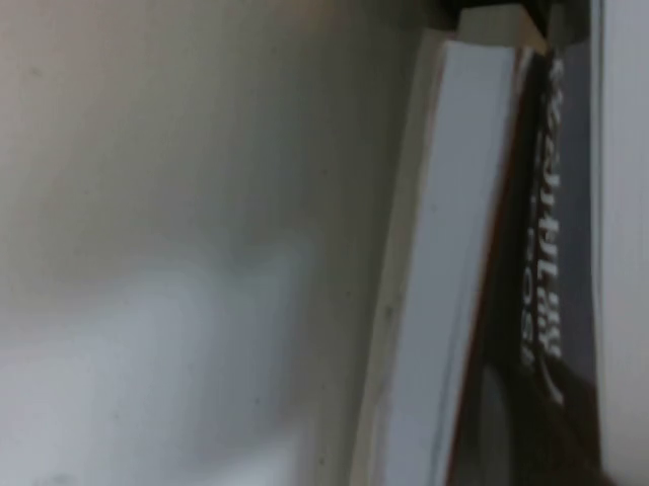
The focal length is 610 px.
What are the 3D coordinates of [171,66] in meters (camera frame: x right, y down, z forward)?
(-0.029, -0.036, 0.120)

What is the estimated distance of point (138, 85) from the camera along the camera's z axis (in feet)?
0.381

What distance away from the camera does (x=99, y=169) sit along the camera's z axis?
0.370 feet

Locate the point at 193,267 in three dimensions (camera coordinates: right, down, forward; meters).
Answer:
(-0.028, 0.004, 0.136)

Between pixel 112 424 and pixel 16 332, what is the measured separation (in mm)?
32

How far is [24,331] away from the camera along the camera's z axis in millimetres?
107

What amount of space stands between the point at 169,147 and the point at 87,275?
3.0 centimetres

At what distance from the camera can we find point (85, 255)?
114mm

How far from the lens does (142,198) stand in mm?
121

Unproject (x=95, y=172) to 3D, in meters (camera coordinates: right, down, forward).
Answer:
(-0.041, -0.014, 0.112)

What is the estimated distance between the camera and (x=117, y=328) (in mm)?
123

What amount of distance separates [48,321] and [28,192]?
0.024 meters

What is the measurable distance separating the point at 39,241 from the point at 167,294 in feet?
0.105

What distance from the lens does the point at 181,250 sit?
0.432ft

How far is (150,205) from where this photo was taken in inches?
4.85

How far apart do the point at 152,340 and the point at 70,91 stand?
53 millimetres

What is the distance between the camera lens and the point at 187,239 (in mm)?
132

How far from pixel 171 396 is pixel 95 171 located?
0.179 feet
